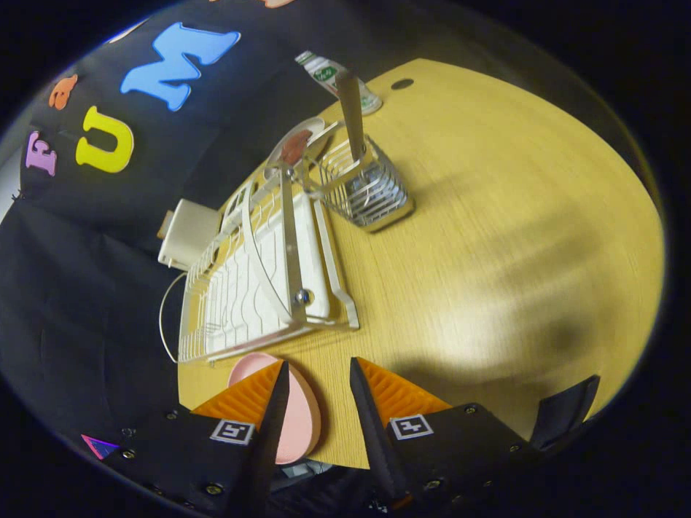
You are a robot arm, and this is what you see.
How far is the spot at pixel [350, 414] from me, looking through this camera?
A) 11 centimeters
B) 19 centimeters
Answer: B)
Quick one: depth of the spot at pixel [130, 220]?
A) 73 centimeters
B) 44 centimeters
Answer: A)
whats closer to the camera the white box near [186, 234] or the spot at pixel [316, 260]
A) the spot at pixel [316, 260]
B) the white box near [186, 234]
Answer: A)
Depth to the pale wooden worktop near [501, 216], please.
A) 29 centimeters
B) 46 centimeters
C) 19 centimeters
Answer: C)
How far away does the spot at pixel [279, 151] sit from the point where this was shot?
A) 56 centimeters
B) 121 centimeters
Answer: A)
